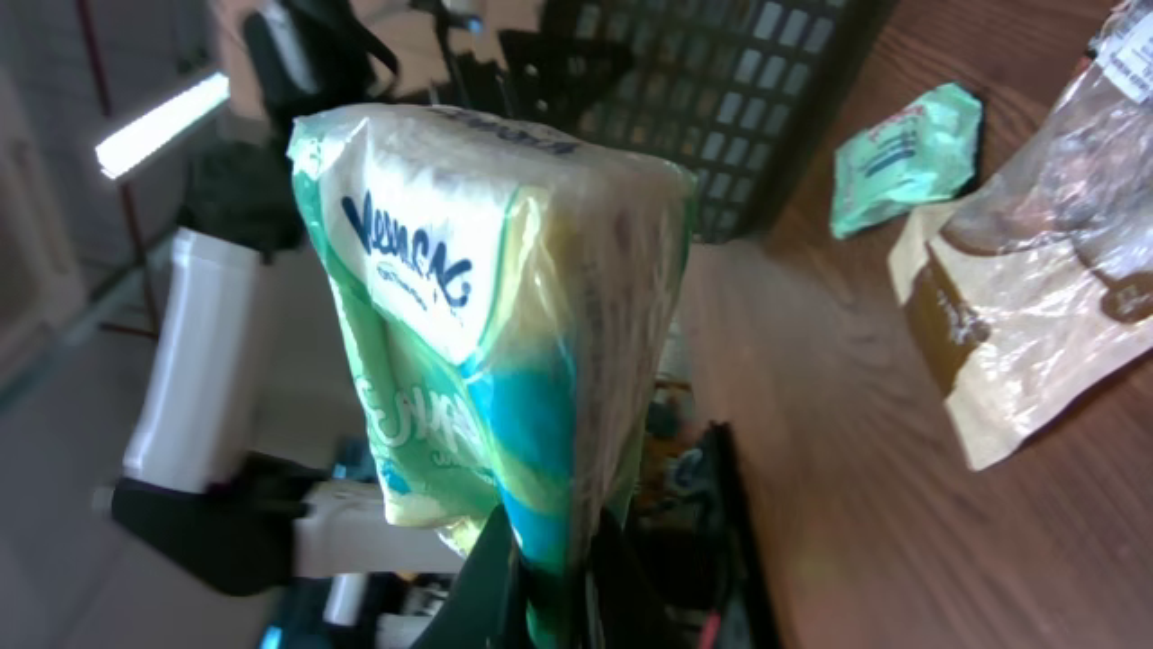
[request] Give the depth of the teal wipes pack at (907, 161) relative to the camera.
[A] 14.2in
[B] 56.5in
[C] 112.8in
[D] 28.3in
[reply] [A]
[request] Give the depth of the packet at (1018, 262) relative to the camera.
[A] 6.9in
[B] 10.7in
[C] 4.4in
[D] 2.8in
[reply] [B]
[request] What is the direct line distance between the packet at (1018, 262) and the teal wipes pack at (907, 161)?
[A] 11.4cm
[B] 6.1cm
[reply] [A]
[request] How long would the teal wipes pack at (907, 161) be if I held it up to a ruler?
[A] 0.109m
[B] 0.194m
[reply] [A]
